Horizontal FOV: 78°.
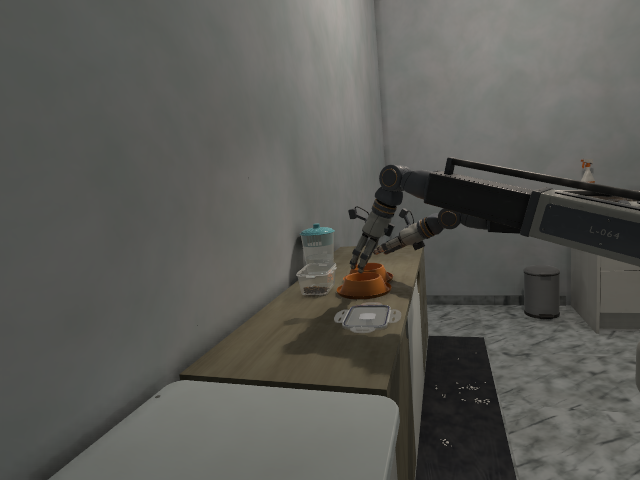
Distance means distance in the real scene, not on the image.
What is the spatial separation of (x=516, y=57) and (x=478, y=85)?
323 mm

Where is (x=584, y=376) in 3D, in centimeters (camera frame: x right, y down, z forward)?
(147.6, 76.2, 220.9)

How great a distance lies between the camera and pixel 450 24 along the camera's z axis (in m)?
3.152

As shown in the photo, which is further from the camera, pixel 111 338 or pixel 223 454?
pixel 111 338

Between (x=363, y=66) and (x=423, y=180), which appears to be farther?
(x=363, y=66)

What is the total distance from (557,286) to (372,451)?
120.80 inches

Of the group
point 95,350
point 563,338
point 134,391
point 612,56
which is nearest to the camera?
point 95,350

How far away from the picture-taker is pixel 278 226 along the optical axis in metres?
1.230

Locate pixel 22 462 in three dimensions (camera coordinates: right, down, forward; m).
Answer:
(-0.358, 0.267, 0.476)

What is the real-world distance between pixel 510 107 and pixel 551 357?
6.244 ft

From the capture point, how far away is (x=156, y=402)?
2.072 ft

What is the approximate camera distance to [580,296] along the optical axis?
9.849ft

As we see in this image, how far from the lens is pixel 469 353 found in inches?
63.57

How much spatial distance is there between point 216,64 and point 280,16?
1.722ft

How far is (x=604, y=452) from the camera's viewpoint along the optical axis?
1.641 metres

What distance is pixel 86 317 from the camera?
568 mm

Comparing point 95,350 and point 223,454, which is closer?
point 223,454

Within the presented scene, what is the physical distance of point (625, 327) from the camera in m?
2.710

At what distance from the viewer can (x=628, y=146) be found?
116.14 inches

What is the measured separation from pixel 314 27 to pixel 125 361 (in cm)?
153.8

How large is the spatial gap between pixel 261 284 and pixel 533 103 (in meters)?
2.941

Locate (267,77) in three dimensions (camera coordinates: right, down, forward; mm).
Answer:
(-159, -492, 1198)

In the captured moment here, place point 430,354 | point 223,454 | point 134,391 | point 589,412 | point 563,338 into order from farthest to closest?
point 563,338
point 589,412
point 430,354
point 134,391
point 223,454
